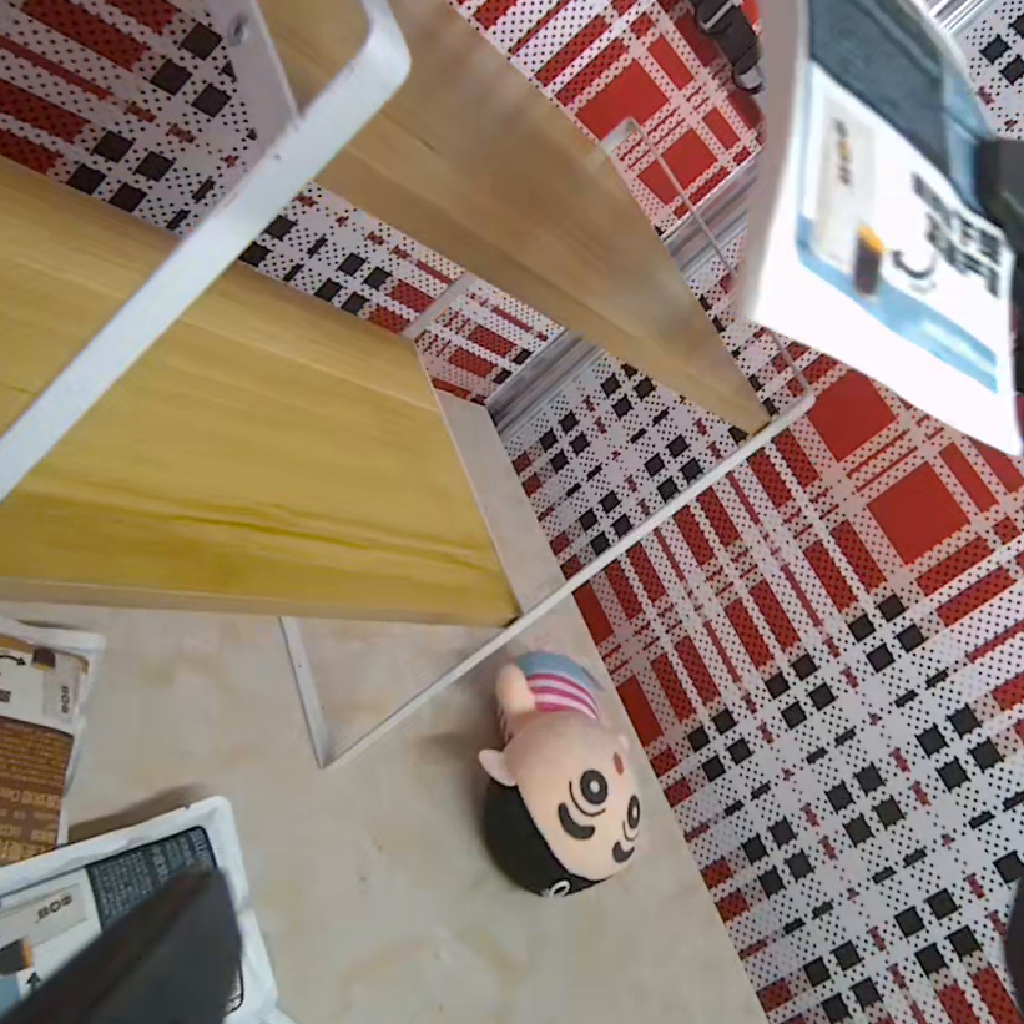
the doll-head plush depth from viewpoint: 55.0 cm
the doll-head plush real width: 10.4 cm
